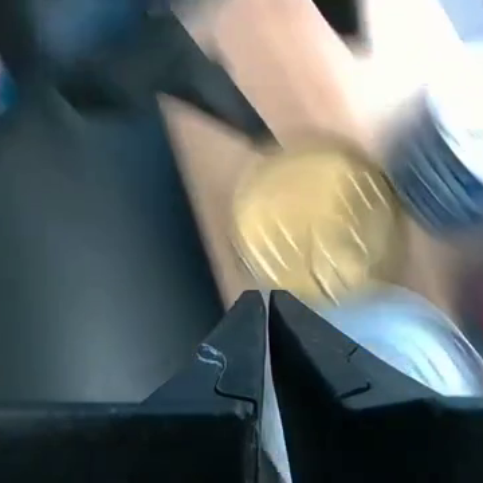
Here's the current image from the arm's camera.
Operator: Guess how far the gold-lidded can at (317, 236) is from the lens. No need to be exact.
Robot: 25 centimetres.
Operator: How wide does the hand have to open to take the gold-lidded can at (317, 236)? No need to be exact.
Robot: 10 centimetres.
